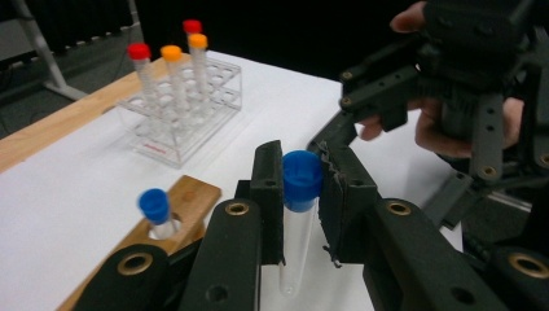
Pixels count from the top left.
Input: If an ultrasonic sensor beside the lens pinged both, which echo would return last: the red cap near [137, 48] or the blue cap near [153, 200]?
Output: The red cap
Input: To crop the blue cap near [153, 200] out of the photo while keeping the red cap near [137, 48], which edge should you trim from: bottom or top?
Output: Bottom
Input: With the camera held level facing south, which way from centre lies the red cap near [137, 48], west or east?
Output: East
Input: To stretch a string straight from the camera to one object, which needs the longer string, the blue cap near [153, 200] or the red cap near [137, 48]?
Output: The red cap
